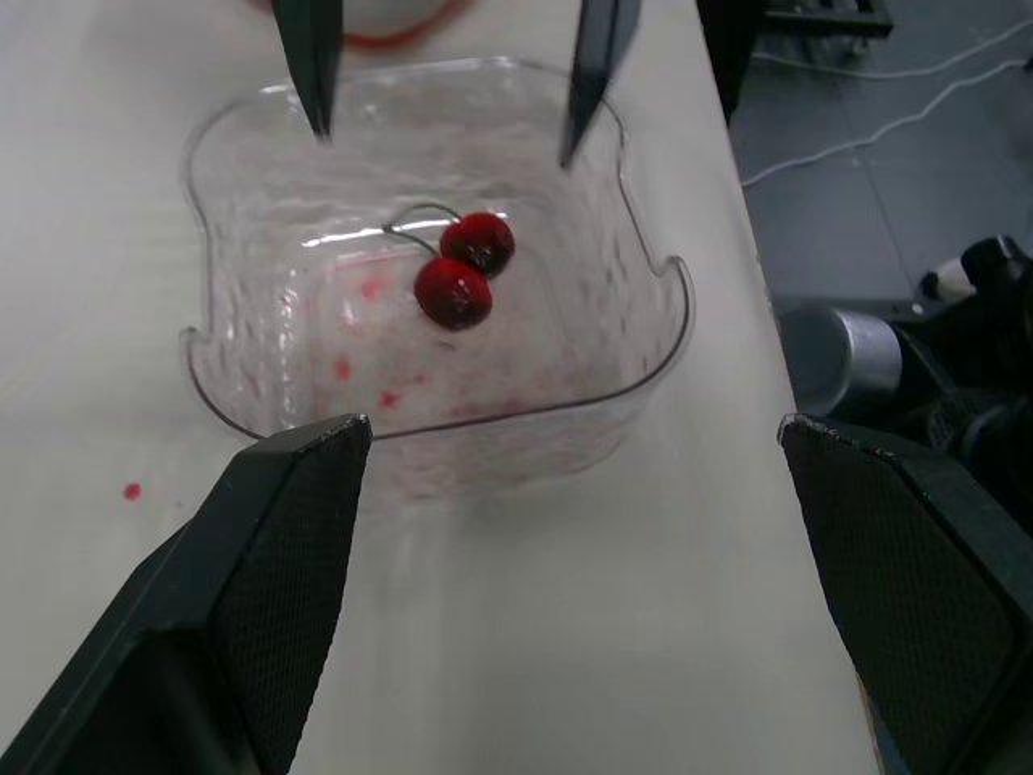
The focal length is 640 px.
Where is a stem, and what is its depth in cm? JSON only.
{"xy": [389, 230], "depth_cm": 29.2}
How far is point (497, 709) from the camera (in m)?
0.199
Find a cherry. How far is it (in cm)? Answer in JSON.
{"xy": [454, 294], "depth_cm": 25.5}
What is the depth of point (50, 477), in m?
0.227
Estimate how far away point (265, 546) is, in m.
0.064
